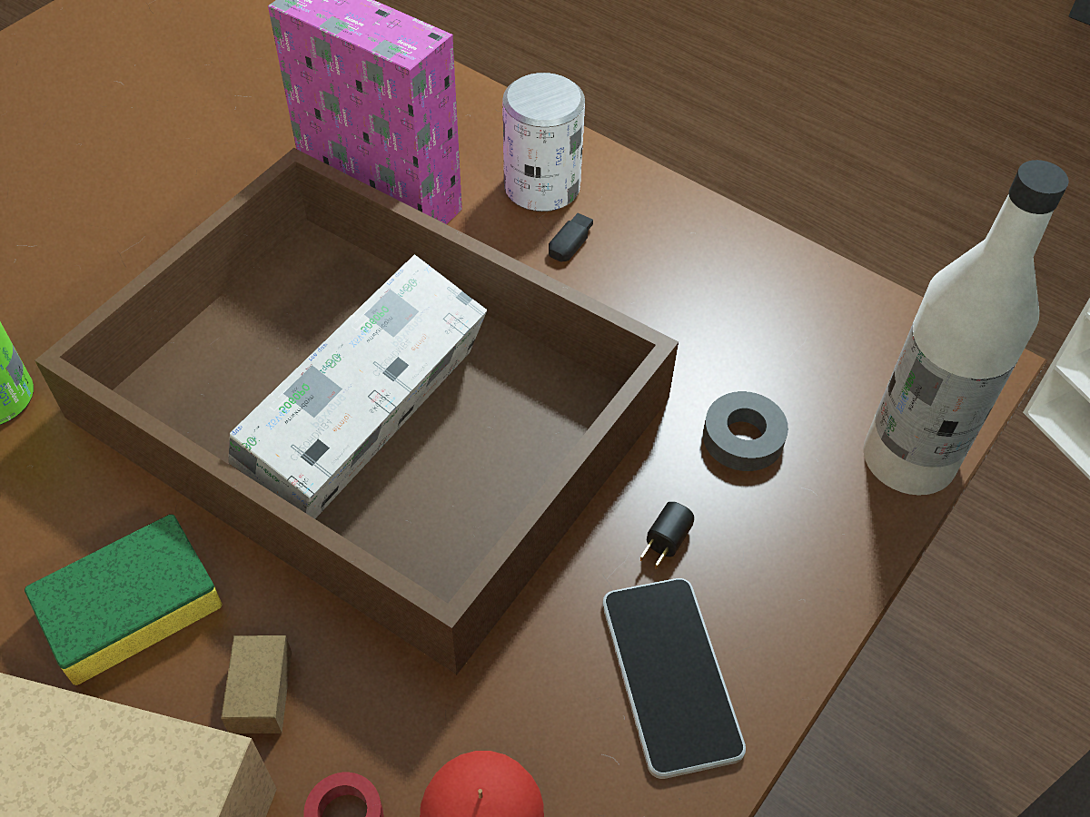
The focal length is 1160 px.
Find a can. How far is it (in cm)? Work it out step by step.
Location: (542, 141)
Opposite edges: (543, 73), (543, 211)
Apparent span = 211 - 73 = 138 px
Physical span ≈ 12.5 cm
Depth = focal length · physical span / apparent span = 1160 · 12.5 / 138 = 105.1 cm
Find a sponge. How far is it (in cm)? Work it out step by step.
Location: (122, 599)
Opposite edges: (98, 550), (146, 646)
Apparent span = √((146 - 98)² + (646 - 550)²) = 107 px
Physical span ≈ 7.9 cm
Depth = focal length · physical span / apparent span = 1160 · 7.9 / 107 = 85.6 cm
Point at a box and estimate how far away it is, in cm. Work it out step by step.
Location: (357, 388)
Opposite edges: (263, 486), (451, 283)
Apparent span = √((451 - 263)² + (486 - 283)²) = 277 px
Physical span ≈ 22.3 cm
Depth = focal length · physical span / apparent span = 1160 · 22.3 / 277 = 93.4 cm
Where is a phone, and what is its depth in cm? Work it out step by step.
Location: (672, 679)
Opposite edges: (648, 583), (700, 770)
Apparent span = √((700 - 648)² + (770 - 583)²) = 194 px
Physical span ≈ 14.1 cm
Depth = focal length · physical span / apparent span = 1160 · 14.1 / 194 = 84.3 cm
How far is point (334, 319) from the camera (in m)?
1.022
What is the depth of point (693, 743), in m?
0.794
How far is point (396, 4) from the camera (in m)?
2.725
